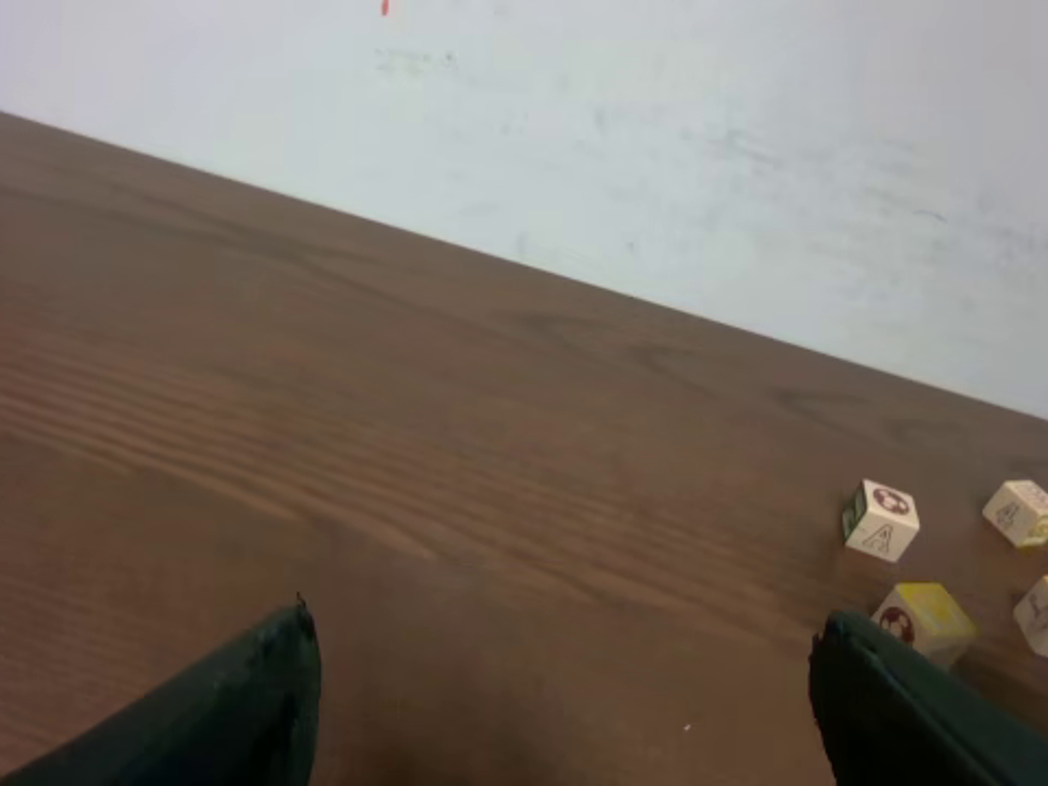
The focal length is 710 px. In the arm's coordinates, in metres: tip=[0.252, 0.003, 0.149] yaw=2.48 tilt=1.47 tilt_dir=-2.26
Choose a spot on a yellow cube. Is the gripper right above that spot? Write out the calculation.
Yellow cube: at (922, 623)
Spot straight below the gripper: below the image
Offset right in the image ≈ 0.205 m
Offset up in the image ≈ 0.156 m
Image right, in the arm's axes = (cos(yaw), sin(yaw)) = (cos(2.48), sin(2.48)) = (-0.789, 0.614)
Image up, in the arm's axes = (-sin(yaw), cos(yaw)) = (-0.614, -0.789)
Move = offset right × image right + offset up × image up = 0.205 × (-0.789, 0.614) + 0.156 × (-0.614, -0.789) = (-0.258, 0.003) m
Target = tip + move = (0.252, 0.003) + (-0.258, 0.003) = (-0.006, 0.006) m
Distance to move = √((-0.258)² + 0.003²) = 0.258 m
Lined up (within 0.02 m)? 0.258 ≥ 0.02, so no
